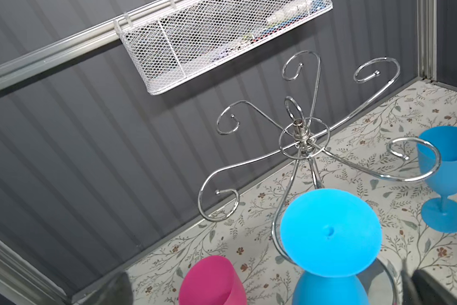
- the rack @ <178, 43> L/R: left
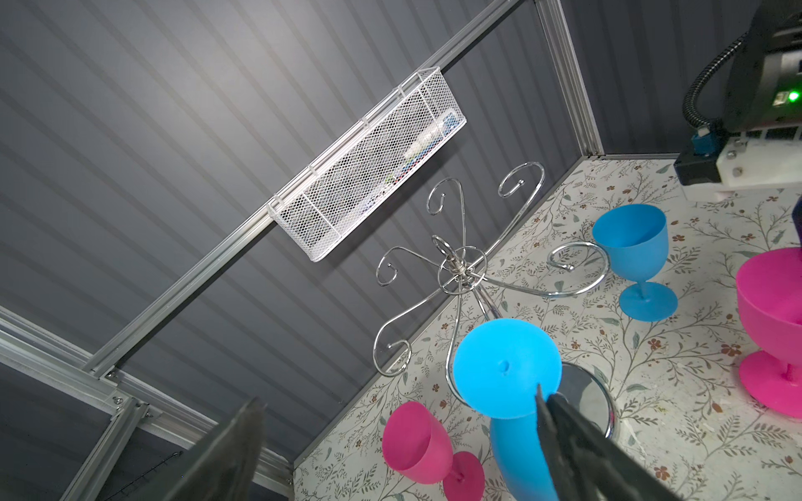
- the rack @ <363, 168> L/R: left
